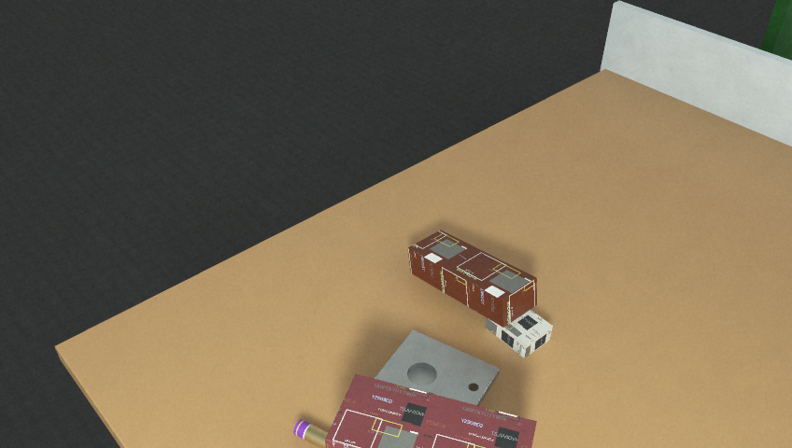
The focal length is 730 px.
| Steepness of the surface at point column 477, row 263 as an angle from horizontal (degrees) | 11 |
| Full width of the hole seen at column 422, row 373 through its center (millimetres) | 36 |
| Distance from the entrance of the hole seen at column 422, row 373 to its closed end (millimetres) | 9 |
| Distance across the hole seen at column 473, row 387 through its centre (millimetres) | 12 |
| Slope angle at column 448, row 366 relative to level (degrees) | 0 |
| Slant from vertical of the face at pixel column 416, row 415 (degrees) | 90 |
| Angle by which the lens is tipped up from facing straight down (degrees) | 51 |
